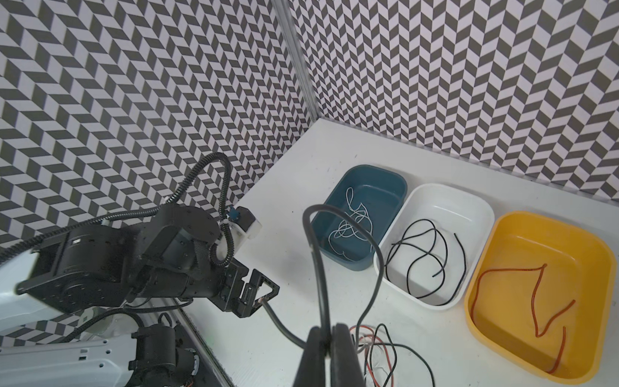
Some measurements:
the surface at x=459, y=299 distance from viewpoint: 43.7cm.
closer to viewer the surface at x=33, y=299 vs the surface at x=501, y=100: The surface at x=33, y=299.
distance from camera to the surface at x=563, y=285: 42.2cm.
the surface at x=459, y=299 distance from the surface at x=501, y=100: 38.8cm.
